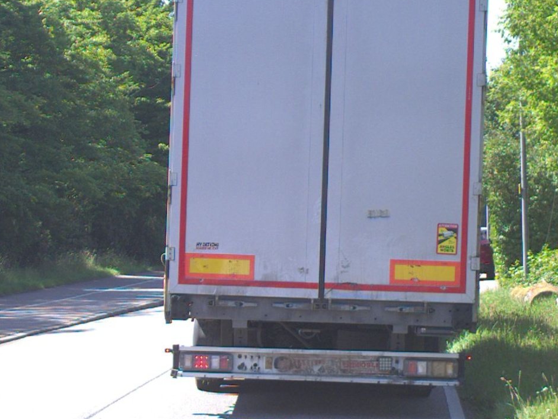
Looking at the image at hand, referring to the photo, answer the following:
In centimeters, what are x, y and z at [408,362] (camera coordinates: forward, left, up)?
(1631, -104, -122)

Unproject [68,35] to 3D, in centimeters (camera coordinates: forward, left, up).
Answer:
(6453, 670, 549)

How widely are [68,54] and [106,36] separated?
4.02m

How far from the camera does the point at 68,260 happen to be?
2783 inches

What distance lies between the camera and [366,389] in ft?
53.4

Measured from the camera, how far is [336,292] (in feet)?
52.6

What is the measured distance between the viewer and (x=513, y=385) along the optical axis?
59.3ft

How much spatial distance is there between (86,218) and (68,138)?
11077 millimetres

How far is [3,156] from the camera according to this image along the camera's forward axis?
62.9 meters

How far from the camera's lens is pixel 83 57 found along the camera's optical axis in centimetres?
6433

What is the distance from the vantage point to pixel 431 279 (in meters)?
16.0

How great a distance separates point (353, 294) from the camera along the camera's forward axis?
1599cm

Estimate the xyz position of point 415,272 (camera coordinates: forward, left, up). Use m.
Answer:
(16.01, -1.08, -0.49)

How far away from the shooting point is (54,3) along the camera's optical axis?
2797 inches
